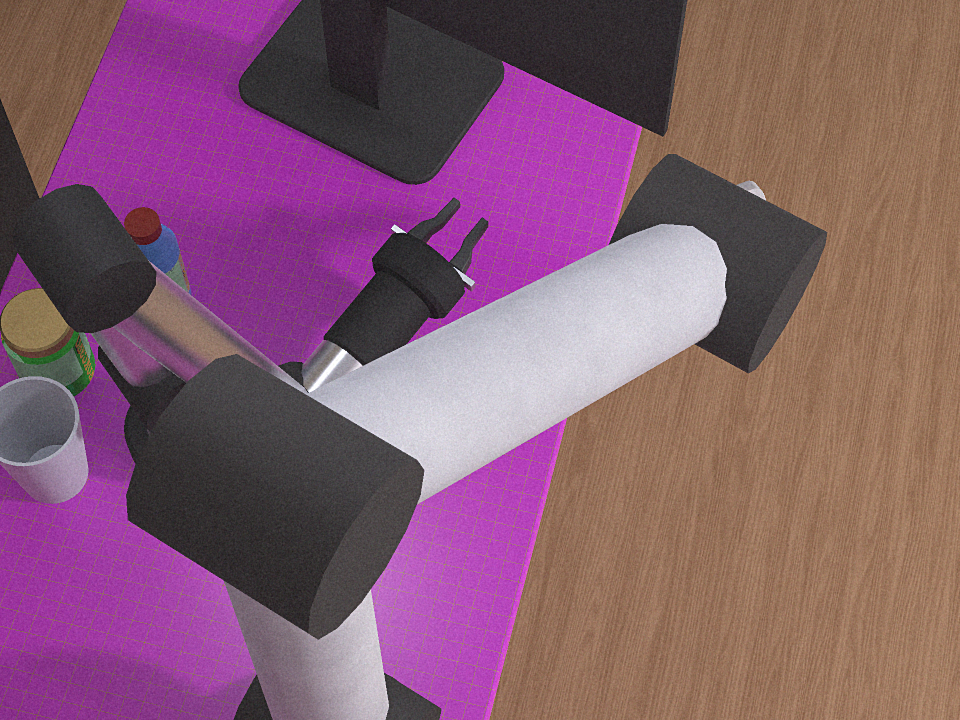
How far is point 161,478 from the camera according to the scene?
3.139ft

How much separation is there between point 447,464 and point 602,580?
1451 mm

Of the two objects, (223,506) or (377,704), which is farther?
(377,704)

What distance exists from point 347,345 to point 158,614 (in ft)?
0.898

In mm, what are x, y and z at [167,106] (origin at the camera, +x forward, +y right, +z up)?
(1770, -301, 244)

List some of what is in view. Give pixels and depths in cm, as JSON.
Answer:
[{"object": "cup", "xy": [40, 434], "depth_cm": 158.0}]

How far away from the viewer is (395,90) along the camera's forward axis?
1.766 metres

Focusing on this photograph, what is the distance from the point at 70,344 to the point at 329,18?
38.0cm

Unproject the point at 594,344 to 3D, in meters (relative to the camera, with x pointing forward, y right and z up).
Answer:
(1.119, 0.070, 0.009)

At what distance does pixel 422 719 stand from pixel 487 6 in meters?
0.610

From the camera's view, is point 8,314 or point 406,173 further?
point 406,173

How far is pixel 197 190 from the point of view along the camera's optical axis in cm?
172.5

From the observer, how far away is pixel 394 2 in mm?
1641

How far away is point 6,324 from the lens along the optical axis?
1.548 metres

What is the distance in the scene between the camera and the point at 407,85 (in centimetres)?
176.8

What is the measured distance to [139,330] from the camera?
4.405 ft

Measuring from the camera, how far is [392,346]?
5.110ft

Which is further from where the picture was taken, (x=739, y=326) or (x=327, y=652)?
(x=739, y=326)
